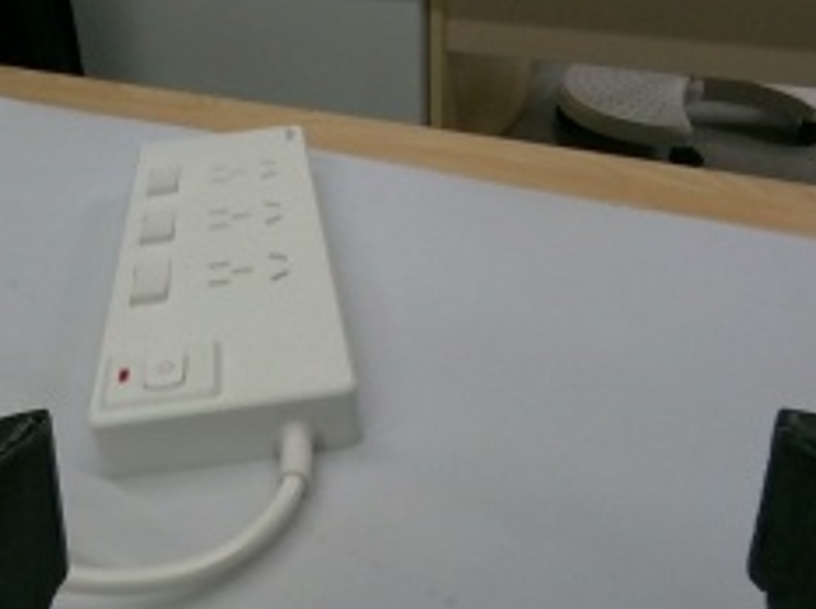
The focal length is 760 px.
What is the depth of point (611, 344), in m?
0.284
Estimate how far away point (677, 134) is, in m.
1.661
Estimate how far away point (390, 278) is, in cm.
32.8
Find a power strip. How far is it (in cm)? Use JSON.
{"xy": [222, 365], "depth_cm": 25.2}
